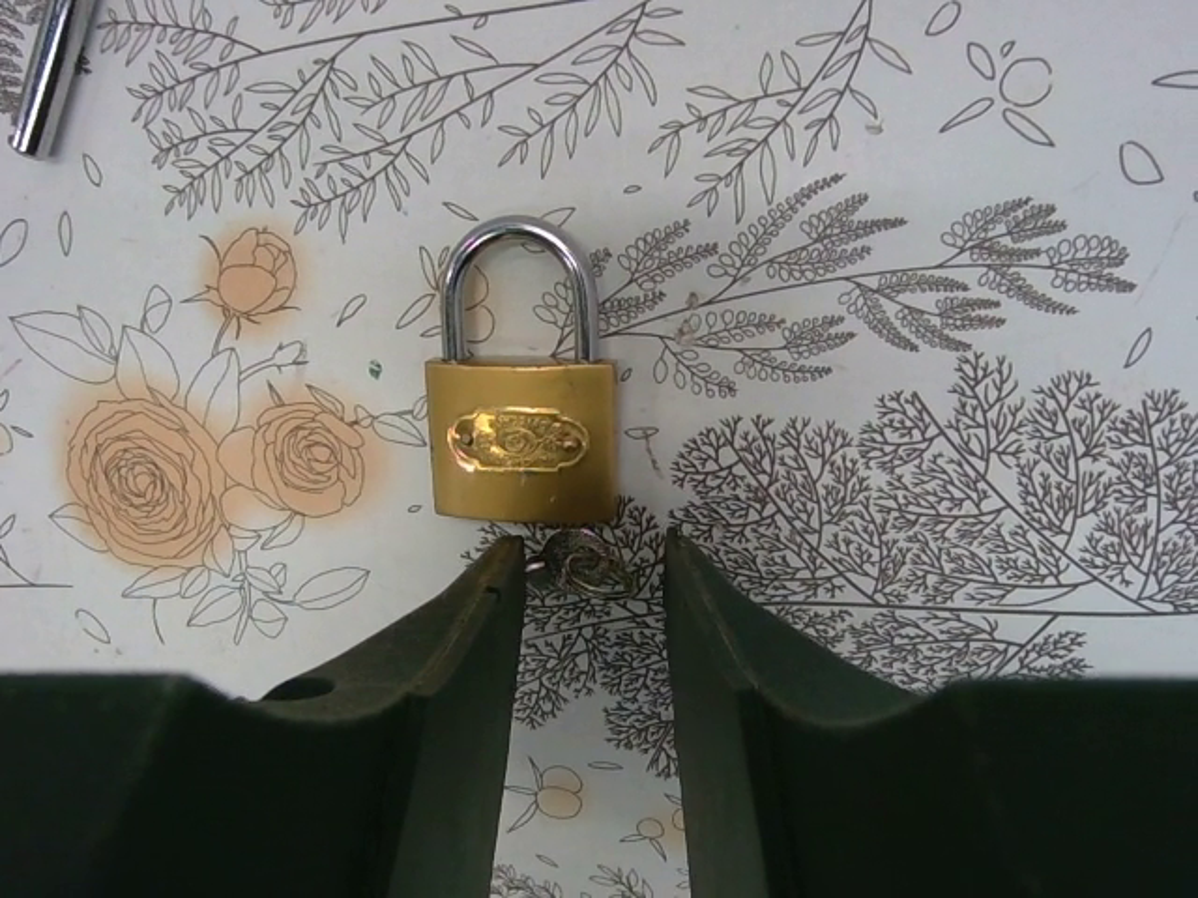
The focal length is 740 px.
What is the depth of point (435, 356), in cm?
15.0
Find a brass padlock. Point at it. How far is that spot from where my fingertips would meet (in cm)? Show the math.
Where the fingertips would meet: pixel (592, 552), depth ≈ 14.9 cm
Brass padlock: pixel (521, 429), depth ≈ 13.9 cm
Ahead = object depth - fingertip depth = 13.9 - 14.9 = -1.0 cm
Right of the fingertips ≈ -1.3 cm
Down from the fingertips ≈ -2.4 cm
Distance = √(ahead² + right² + down²) = √((-1.0)² + (-1.3)² + (-2.4)²) = 2.9 cm
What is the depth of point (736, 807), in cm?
6.9
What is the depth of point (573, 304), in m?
0.141
